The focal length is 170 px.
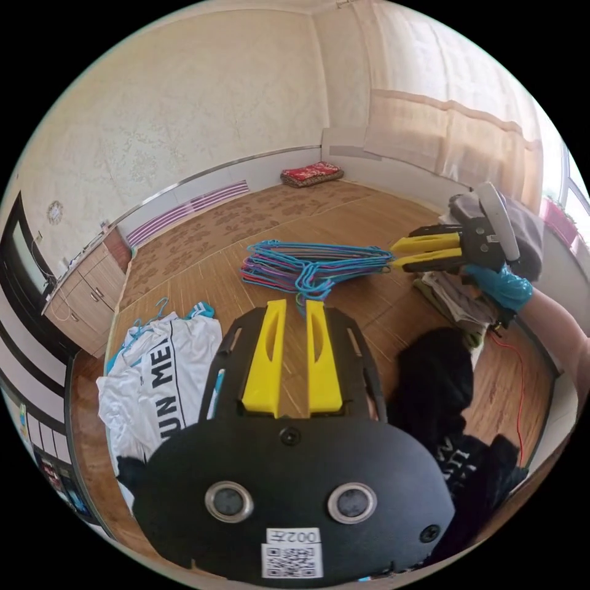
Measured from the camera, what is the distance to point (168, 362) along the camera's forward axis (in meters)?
0.422

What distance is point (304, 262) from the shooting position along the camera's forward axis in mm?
457

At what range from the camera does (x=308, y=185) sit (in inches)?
54.93

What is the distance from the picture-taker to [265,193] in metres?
1.411

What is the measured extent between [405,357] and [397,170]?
4.968 feet

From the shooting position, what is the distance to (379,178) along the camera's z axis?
122.8 cm

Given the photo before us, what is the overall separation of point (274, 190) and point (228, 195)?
1.444 feet

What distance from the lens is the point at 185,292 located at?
64.0cm

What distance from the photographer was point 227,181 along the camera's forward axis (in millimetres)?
1333

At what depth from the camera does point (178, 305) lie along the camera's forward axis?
1.943ft

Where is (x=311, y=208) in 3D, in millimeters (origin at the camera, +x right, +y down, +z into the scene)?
(89, -597, 1043)

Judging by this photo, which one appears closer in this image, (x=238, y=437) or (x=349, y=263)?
(x=238, y=437)

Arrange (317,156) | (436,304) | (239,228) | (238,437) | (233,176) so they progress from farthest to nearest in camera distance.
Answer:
(317,156) > (233,176) > (239,228) > (436,304) > (238,437)

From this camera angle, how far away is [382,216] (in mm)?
874

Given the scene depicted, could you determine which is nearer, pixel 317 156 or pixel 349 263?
pixel 349 263

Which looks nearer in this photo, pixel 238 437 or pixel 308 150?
pixel 238 437

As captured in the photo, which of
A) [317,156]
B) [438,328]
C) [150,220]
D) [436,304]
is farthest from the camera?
[317,156]

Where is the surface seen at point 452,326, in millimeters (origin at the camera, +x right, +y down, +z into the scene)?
(464, 80, 396)

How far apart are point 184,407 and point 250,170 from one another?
186.1cm

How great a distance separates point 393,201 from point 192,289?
53.13 inches

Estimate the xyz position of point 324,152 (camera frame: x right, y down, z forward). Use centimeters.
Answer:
(29.7, -168.2, 154.8)

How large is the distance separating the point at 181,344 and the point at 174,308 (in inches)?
8.58

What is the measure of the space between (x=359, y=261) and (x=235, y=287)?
43.2 centimetres
